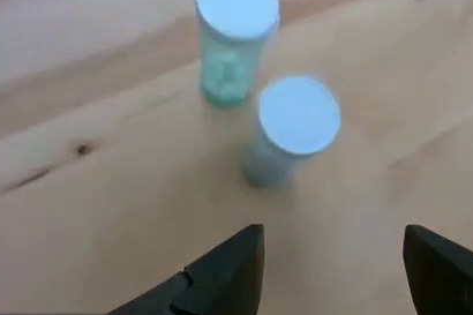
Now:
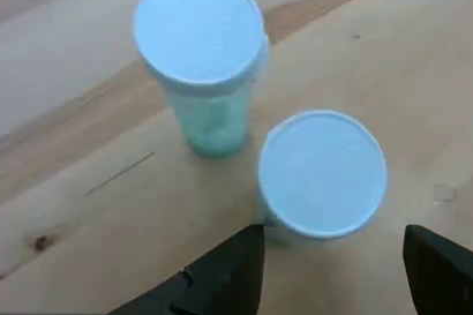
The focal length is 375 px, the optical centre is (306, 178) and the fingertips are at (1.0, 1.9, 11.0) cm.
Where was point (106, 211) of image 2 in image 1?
[135, 133]
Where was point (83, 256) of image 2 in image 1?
[113, 164]
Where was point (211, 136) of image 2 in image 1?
[221, 88]
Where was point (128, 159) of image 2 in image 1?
[157, 97]
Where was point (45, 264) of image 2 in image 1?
[83, 168]
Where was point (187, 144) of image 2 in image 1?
[202, 92]
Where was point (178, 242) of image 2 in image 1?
[181, 168]
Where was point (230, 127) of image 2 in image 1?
[236, 84]
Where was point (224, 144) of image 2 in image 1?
[229, 96]
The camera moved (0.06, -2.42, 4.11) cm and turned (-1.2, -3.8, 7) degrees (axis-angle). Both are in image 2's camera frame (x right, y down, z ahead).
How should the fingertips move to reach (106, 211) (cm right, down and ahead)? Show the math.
Match in image 1: (135, 133)
Lens distortion: small
With the camera's turn undone = (135, 133) rotated by (1.2, 3.8, -7) degrees = (159, 146)
Shift in y = 146 - 211 = -65 px
Pixels from centre = 146 - 178 = -32 px
Depth = (focal length × move down - pixels from centre × move ahead) / shift = (375 × (-2.42) - (-32) × 4.11) / (-65) = (-907.5 - (-131.52)) / (-65) = -775.98 / (-65) = 11.9 cm
Right of the camera = (x - centre x) × depth / focal length = (106 - 306) × 11.9 / 375 = -6.3 cm
Down from the camera = (y - centre y) × depth / focal length = (211 - 178) × 11.9 / 375 = 1.0 cm
Offset = (right, down, depth) - fingertips = (-6.3, 1.0, 11.9) - (1.0, 1.9, 11.0) = (-7.3, -0.9, 0.9) cm
Is that point where the fingertips would close? no
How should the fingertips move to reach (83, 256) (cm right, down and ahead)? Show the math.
Match in image 1: (113, 164)
Lens distortion: small
With the camera's turn undone = (113, 164) rotated by (1.2, 3.8, -7) degrees = (143, 178)
Shift in y = 178 - 256 = -78 px
Pixels from centre = 178 - 178 = 0 px
Depth = (focal length × move down - pixels from centre × move ahead) / shift = (375 × (-2.42) - 0 × 4.11) / (-78) = (-907.5 - 0) / (-78) = -907.5 / (-78) = 11.6 cm
Right of the camera = (x - centre x) × depth / focal length = (83 - 306) × 11.6 / 375 = -6.9 cm
Down from the camera = (y - centre y) × depth / focal length = (256 - 178) × 11.6 / 375 = 2.4 cm
Offset = (right, down, depth) - fingertips = (-6.9, 2.4, 11.6) - (1.0, 1.9, 11.0) = (-7.9, 0.5, 0.6) cm
Is that point where the fingertips would close? no
